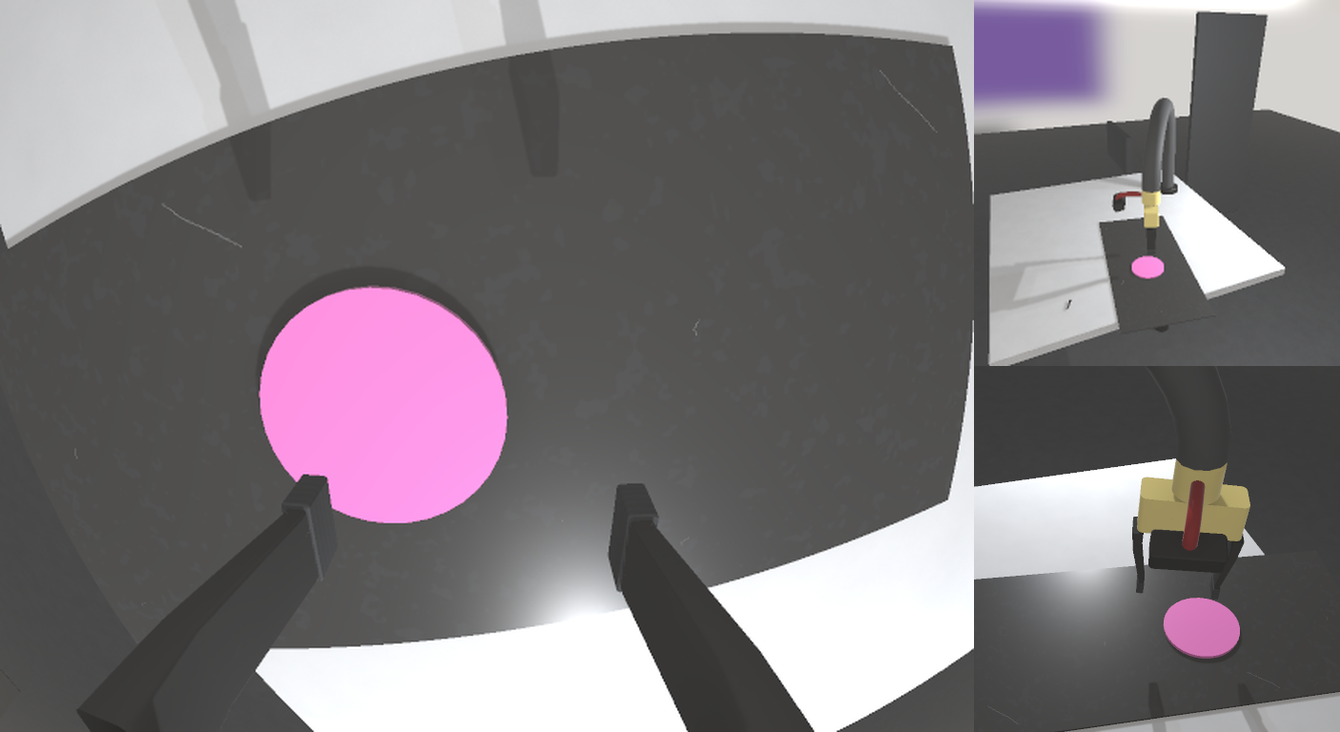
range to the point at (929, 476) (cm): 21
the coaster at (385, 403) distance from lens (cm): 19
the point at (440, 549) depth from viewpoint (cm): 22
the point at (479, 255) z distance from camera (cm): 18
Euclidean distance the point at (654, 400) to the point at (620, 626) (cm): 12
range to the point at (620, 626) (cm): 23
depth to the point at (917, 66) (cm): 15
